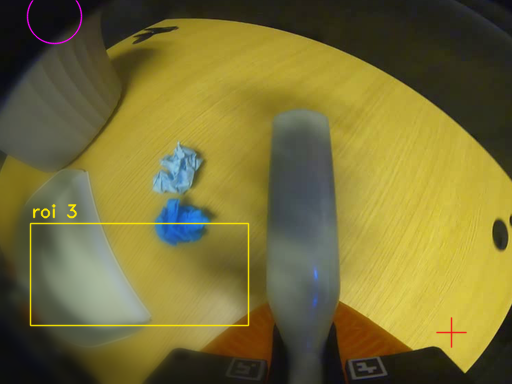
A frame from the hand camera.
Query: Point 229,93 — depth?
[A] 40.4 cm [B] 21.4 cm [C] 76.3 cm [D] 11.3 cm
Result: B
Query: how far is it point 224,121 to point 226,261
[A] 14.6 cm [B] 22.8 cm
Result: A
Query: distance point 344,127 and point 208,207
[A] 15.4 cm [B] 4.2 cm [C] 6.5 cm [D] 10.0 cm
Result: A
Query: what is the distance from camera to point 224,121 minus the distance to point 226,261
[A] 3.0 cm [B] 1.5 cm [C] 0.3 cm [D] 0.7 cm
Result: A
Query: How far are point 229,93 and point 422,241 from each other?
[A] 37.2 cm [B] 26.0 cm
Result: B
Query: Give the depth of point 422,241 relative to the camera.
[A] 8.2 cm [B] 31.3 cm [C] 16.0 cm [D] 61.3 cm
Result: C
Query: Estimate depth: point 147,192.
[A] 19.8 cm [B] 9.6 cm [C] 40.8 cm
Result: A
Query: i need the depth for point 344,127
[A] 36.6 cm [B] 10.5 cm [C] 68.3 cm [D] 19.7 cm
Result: D
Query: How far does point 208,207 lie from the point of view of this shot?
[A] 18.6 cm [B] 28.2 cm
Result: A
